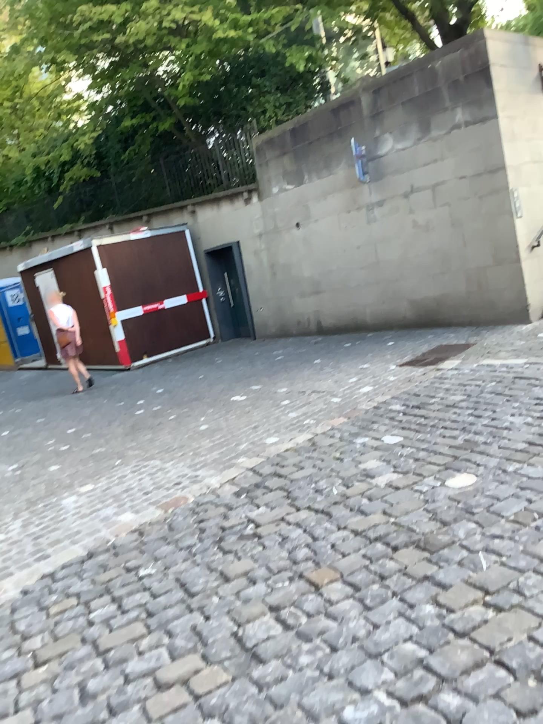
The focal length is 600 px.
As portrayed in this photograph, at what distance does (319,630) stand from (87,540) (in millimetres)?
1895

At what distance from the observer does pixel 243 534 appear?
325cm

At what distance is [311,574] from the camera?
8.71 feet

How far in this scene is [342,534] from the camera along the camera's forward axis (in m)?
2.97

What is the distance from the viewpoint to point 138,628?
2514 millimetres

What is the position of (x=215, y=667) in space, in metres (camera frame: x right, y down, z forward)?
(-0.20, 1.12, 2.15)

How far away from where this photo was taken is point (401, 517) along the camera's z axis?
301cm

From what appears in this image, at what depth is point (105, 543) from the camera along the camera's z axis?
139 inches

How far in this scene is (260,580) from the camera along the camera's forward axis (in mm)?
2713

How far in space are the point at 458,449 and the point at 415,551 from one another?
4.22 ft

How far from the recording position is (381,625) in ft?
7.15

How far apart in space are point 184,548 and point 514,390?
291 cm

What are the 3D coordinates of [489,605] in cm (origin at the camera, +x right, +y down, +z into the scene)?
(78, 89, 214)

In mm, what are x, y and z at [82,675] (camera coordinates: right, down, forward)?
(-706, 1208, 2264)

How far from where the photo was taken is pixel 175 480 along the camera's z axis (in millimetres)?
4398

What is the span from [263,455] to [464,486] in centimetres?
175
